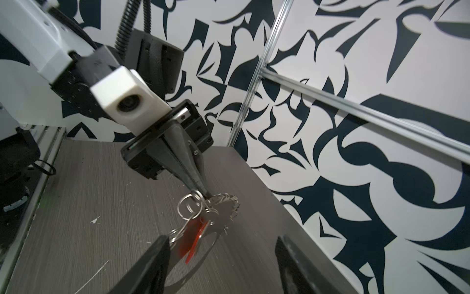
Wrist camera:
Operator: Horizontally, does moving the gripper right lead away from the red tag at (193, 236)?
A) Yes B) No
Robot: A)
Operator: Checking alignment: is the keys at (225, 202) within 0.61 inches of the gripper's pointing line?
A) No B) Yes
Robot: A)
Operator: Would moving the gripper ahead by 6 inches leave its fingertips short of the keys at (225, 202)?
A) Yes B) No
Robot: B)
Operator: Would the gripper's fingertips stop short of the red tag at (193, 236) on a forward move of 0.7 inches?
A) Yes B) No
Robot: A)
